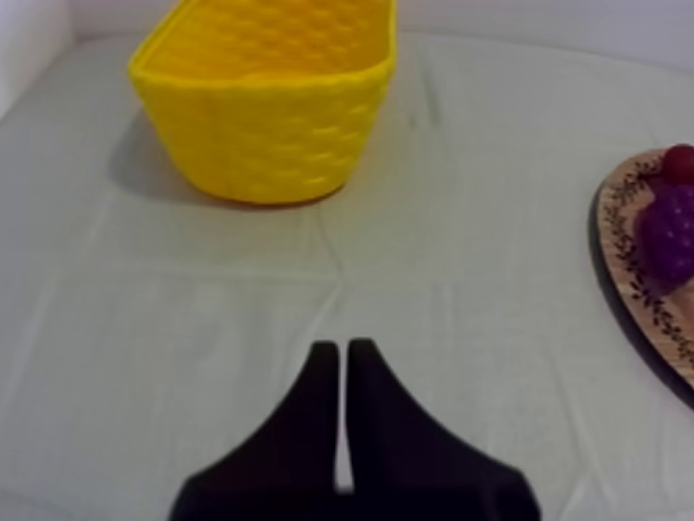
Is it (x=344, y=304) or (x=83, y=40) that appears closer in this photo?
(x=344, y=304)

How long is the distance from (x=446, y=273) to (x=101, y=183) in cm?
31.0

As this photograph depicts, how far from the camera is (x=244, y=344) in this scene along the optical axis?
13.25 inches

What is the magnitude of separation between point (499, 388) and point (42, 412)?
291mm

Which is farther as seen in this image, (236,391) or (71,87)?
(71,87)

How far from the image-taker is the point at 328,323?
1.148 ft

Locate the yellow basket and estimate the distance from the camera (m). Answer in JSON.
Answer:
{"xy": [265, 106], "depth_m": 0.338}

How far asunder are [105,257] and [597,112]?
0.530m

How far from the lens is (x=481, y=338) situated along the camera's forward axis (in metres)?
0.341

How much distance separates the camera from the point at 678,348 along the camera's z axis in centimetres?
32.0

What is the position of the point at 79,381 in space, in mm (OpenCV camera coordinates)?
(-174, 79, 312)

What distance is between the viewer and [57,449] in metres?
0.277

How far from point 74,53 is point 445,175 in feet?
1.756

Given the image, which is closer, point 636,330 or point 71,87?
point 636,330

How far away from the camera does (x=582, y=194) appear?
44.5cm

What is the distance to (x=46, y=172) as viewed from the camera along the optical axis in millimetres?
459

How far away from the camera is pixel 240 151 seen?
0.371 metres

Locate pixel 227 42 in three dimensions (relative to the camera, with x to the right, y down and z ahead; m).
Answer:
(-0.113, -0.209, 0.474)
